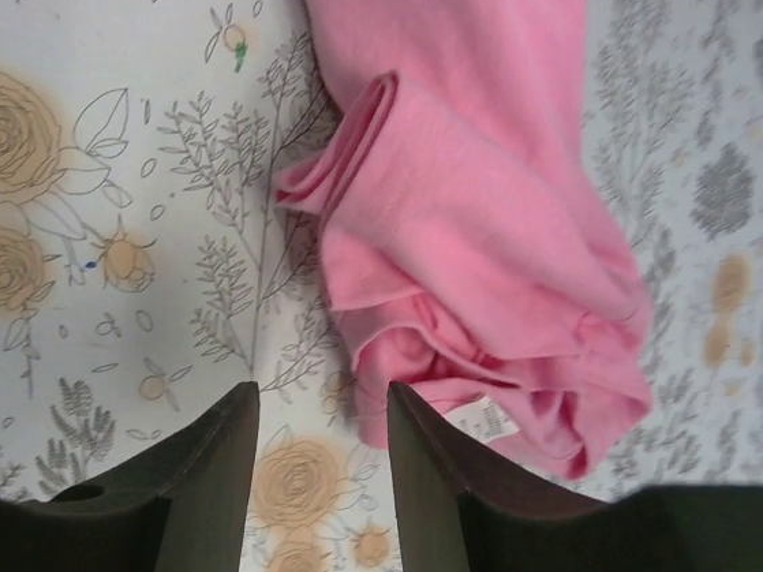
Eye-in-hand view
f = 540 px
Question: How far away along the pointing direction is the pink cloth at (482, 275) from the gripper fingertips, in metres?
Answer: Approx. 0.07 m

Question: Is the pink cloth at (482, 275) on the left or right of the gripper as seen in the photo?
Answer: Right

